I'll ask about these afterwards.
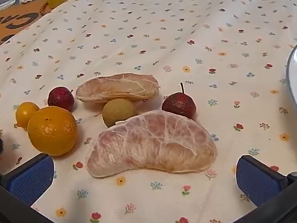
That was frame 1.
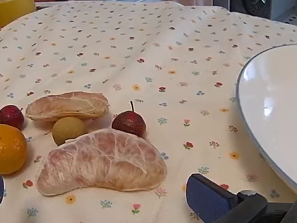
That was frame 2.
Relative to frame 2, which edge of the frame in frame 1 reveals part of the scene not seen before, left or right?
left
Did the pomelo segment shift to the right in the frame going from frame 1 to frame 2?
no
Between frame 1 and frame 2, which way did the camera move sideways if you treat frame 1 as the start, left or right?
right
